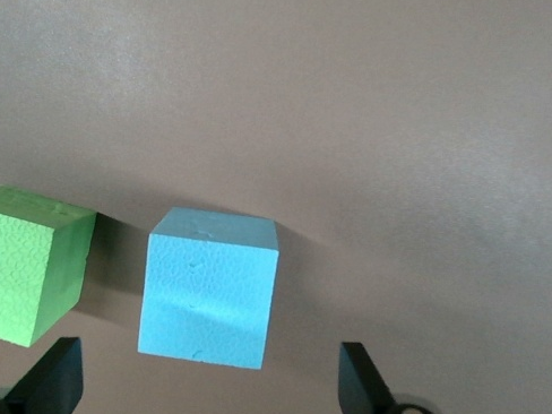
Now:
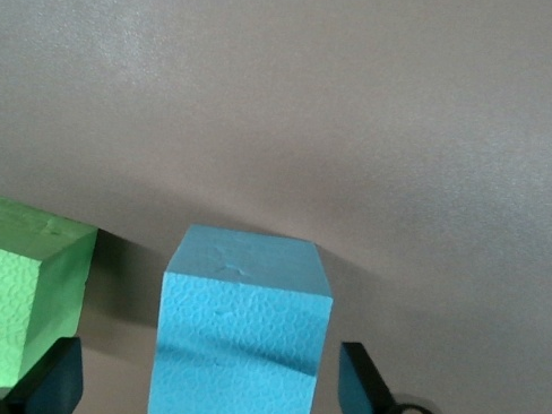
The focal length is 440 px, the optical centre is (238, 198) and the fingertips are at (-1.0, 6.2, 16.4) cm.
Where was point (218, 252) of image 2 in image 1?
[193, 224]
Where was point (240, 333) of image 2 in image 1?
[209, 281]
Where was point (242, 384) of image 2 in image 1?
[211, 322]
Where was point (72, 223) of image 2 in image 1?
[76, 207]
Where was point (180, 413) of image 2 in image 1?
[163, 348]
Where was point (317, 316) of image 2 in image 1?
[267, 265]
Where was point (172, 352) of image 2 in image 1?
[156, 297]
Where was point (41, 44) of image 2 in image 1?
[50, 63]
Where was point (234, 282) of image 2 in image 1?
[203, 240]
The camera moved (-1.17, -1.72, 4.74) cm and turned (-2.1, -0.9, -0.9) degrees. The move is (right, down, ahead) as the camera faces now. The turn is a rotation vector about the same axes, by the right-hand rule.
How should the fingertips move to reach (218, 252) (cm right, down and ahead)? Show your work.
Same point in image 1: (193, 224)
Lens distortion: small
With the camera's turn undone = (193, 224) rotated by (2.1, 0.9, 0.9) degrees = (200, 207)
Shift in y = 207 - 252 = -45 px
Pixels from centre = 207 - 198 = 9 px
Depth = (focal length × move down - pixels from centre × move ahead) / shift = (440 × (-1.72) - 9 × 4.74) / (-45) = (-756.8 - 42.66) / (-45) = -799.46 / (-45) = 17.8 cm
Right of the camera = (x - centre x) × depth / focal length = (218 - 238) × 17.8 / 440 = -0.8 cm
Down from the camera = (y - centre y) × depth / focal length = (252 - 198) × 17.8 / 440 = 2.2 cm
Offset = (right, down, depth) - fingertips = (-0.8, 2.2, 17.8) - (-1.0, 6.2, 16.4) = (0.2, -4.0, 1.4) cm
Between the fingers? no
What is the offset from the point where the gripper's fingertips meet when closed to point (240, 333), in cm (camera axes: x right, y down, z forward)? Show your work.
Same point in image 1: (209, 281)
Lens distortion: small
With the camera's turn undone = (209, 281) rotated by (2.1, 0.9, 0.9) degrees = (215, 264)
Shift in y = 264 - 333 = -69 px
Pixels from centre = 264 - 198 = 66 px
Depth = (focal length × move down - pixels from centre × move ahead) / shift = (440 × (-1.72) - 66 × 4.74) / (-69) = (-756.8 - 312.84) / (-69) = -1069.64 / (-69) = 15.5 cm
Right of the camera = (x - centre x) × depth / focal length = (240 - 238) × 15.5 / 440 = 0.1 cm
Down from the camera = (y - centre y) × depth / focal length = (333 - 198) × 15.5 / 440 = 4.8 cm
Offset = (right, down, depth) - fingertips = (0.1, 4.8, 15.5) - (-1.0, 6.2, 16.4) = (1.1, -1.4, -0.9) cm
Between the fingers? maybe
